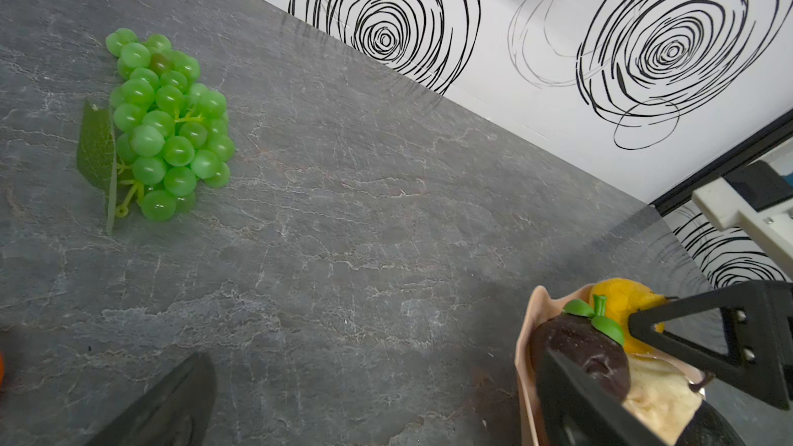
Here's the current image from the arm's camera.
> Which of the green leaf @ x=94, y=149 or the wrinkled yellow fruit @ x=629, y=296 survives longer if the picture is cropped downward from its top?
the wrinkled yellow fruit
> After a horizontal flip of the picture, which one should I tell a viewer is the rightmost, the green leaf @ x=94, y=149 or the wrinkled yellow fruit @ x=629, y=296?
the green leaf
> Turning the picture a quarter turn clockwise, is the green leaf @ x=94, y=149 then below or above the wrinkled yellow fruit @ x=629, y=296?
above
